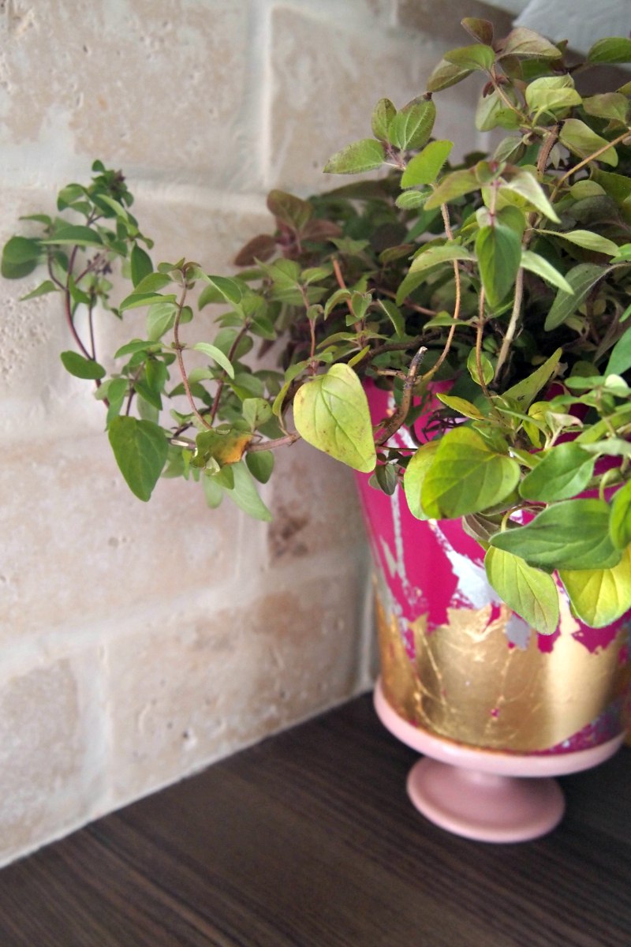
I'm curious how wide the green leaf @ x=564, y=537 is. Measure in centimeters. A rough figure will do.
2 centimeters wide.

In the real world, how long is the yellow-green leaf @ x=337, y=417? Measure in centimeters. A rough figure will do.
I'd say 4 centimeters.

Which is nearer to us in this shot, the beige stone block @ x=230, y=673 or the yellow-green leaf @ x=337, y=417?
The nearer one is the yellow-green leaf.

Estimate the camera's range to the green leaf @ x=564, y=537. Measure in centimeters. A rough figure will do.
About 34 centimeters from the camera.

